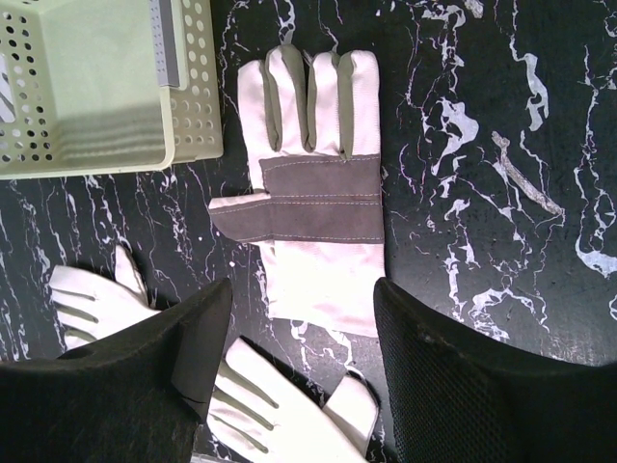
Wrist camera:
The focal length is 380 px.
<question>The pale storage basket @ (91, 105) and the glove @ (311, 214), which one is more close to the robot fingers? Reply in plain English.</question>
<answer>Looking at the pale storage basket and the glove @ (311, 214), the one closer to the robot's fingers is the glove.</answer>
